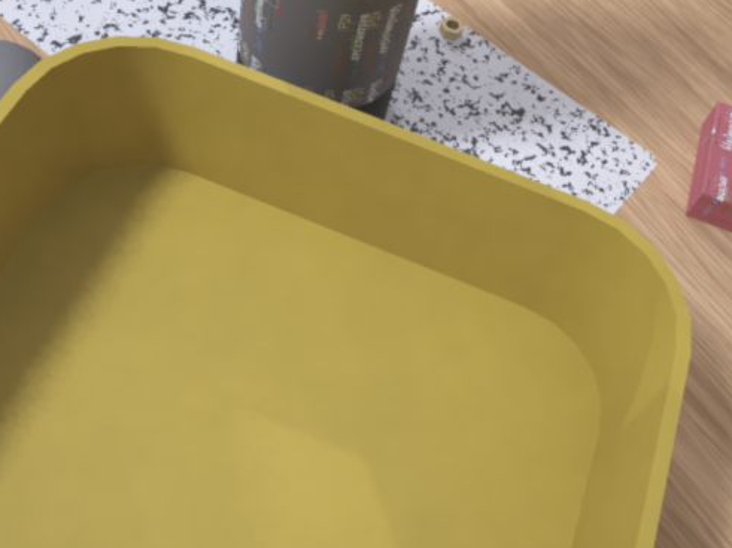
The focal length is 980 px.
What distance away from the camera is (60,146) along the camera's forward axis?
1.533ft

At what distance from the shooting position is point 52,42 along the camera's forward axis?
549 millimetres

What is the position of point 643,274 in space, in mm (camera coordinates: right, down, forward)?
(122, 0, 432)

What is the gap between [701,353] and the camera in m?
0.511

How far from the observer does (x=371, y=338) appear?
0.477 metres

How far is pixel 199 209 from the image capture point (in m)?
0.501

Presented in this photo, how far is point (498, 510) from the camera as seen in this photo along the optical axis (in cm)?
44.0

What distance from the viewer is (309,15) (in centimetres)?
45.2

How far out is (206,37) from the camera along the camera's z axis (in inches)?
22.47

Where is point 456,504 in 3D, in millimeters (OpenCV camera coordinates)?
(41, 104, 438)

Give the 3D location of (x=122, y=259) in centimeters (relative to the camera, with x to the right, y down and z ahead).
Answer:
(-11.9, -0.7, 47.7)

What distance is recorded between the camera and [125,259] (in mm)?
477
